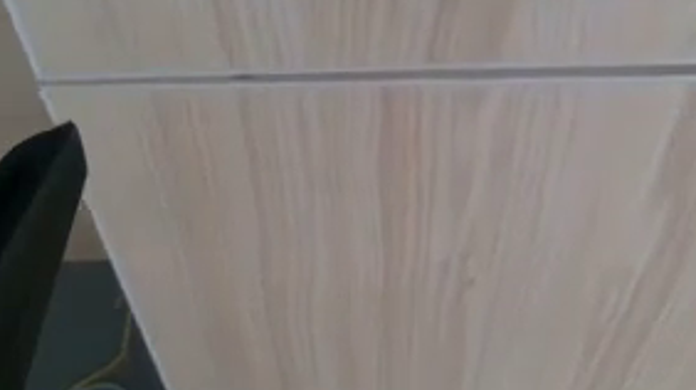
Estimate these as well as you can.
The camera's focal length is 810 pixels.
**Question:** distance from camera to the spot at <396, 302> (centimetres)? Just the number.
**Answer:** 57.7

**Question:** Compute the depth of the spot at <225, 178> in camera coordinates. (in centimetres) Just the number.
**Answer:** 46.0

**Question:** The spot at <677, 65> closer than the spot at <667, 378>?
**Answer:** Yes

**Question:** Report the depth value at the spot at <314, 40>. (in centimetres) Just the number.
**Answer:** 37.9

